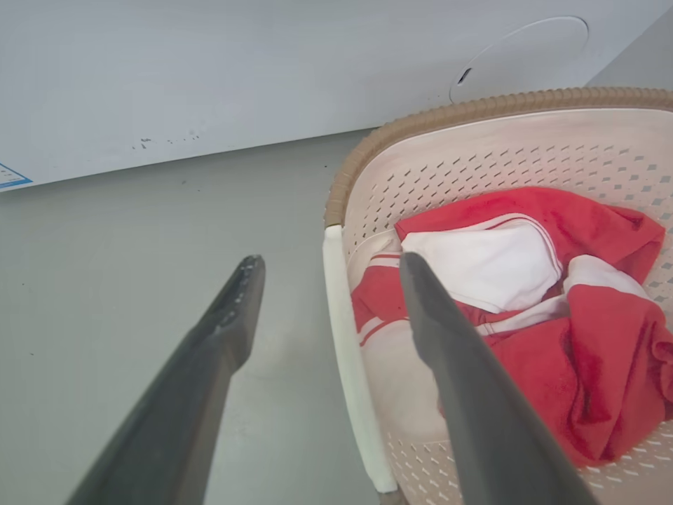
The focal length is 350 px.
> Nearer to camera: point x=38, y=57, or point x=597, y=220?
A: point x=597, y=220
B: point x=38, y=57
B
> Which has the larger depth value, point x=80, y=327 or the big white washer at x=175, y=70?
A: the big white washer at x=175, y=70
B: point x=80, y=327
B
> What is the distance between the camera and point x=338, y=122?
A: 0.333 metres
B: 0.486 metres
A
> How far does the camera sit from point x=118, y=380?
A: 0.331 metres
B: 0.165 metres
A
